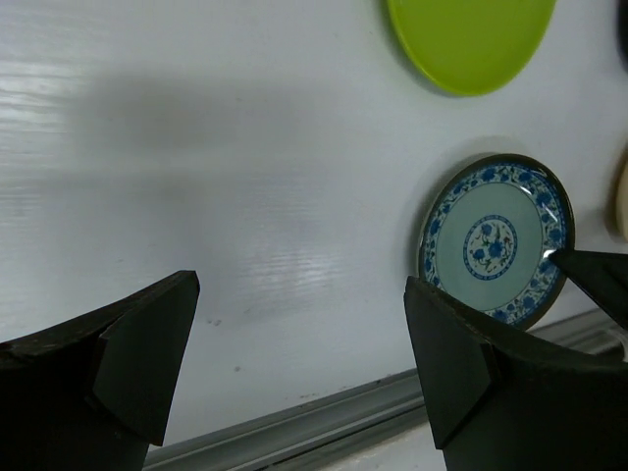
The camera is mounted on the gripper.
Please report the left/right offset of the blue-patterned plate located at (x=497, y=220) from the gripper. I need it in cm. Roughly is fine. Right by 16 cm.
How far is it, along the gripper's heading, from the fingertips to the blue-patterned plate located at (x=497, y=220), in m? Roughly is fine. About 0.13 m.
